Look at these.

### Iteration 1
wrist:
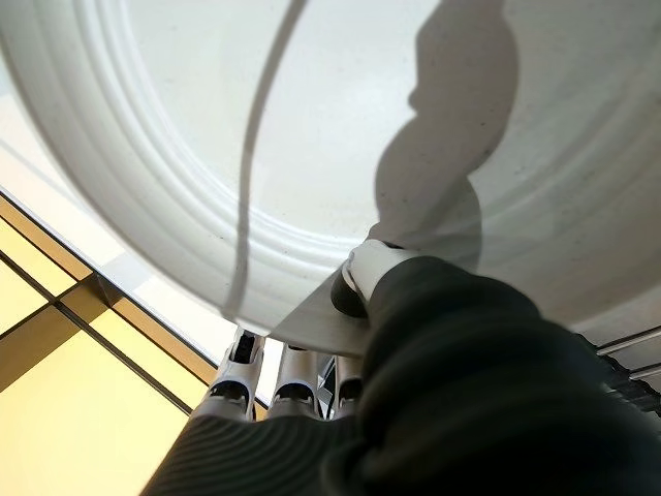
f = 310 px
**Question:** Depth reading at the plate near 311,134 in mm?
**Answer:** 120 mm

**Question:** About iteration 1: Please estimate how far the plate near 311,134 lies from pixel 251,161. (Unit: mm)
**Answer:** 26 mm


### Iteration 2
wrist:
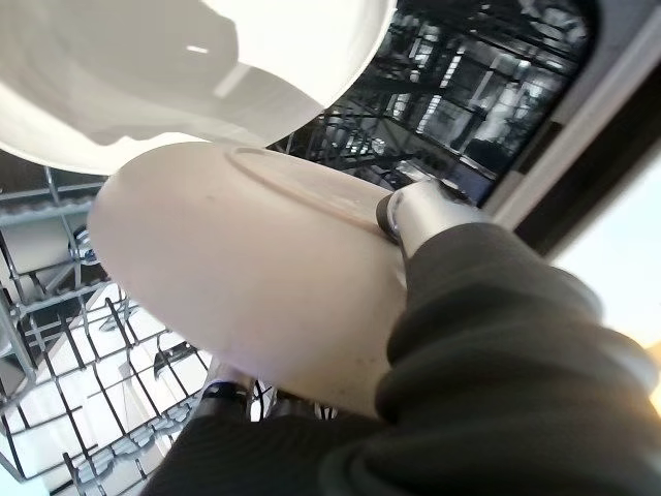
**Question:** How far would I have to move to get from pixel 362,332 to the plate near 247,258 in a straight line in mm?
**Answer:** 39 mm

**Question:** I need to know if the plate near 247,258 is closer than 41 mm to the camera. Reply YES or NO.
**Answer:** NO

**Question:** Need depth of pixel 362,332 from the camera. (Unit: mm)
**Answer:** 87 mm

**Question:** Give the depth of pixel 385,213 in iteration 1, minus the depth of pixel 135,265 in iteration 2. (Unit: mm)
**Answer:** 29 mm

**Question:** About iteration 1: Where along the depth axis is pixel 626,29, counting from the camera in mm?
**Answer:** 81 mm

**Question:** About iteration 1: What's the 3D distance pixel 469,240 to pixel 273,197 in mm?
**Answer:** 77 mm

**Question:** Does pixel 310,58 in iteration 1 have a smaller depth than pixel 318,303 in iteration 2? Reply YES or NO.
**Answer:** NO

